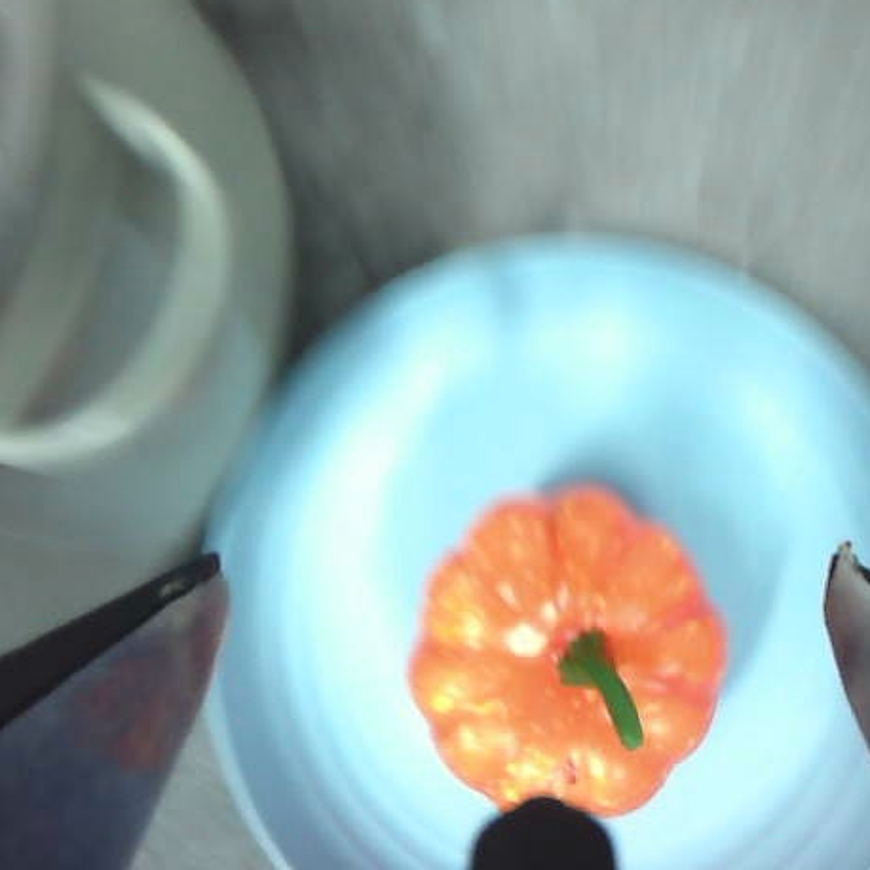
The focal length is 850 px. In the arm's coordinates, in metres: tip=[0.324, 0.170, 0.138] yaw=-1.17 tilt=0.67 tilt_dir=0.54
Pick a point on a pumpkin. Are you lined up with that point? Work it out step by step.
Pumpkin: at (565, 654)
Going straight down, the gripper lands at: (557, 607)
Error right in the picture: about 0.001 m
Error up in the picture: about -0.010 m
Picture right, in the arm's axes = (cos(yaw), sin(yaw)) = (cos(-1.17), sin(-1.17)) = (0.390, -0.921)
Picture up, in the arm's axes = (-sin(yaw), cos(yaw)) = (0.921, 0.390)
Move = error right * picture right + error up * picture up = 0.001 * (0.390, -0.921) + (-0.010) * (0.921, 0.390) = (-0.009, -0.005) m
New position = tip + move = (0.324, 0.170) + (-0.009, -0.005) = (0.315, 0.165) m
Distance to move = sqrt((-0.009)^2 + (-0.005)^2) = 0.010 m
Lined up (within 0.02 m)? 0.010 < 0.02, so yes
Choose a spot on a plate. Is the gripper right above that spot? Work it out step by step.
Plate: at (572, 377)
Going straight down, the gripper lands at: (557, 607)
Error right in the picture: about 0.001 m
Error up in the picture: about 0.074 m
Picture right, in the arm's axes = (cos(yaw), sin(yaw)) = (cos(-1.17), sin(-1.17)) = (0.390, -0.921)
Picture up, in the arm's axes = (-sin(yaw), cos(yaw)) = (0.921, 0.390)
Move = error right * picture right + error up * picture up = 0.001 * (0.390, -0.921) + 0.074 * (0.921, 0.390) = (0.069, 0.028) m
New position = tip + move = (0.324, 0.170) + (0.069, 0.028) = (0.393, 0.198) m
Distance to move = sqrt(0.069^2 + 0.028^2) = 0.074 m
Lined up (within 0.02 m)? 0.074 >= 0.02, so no
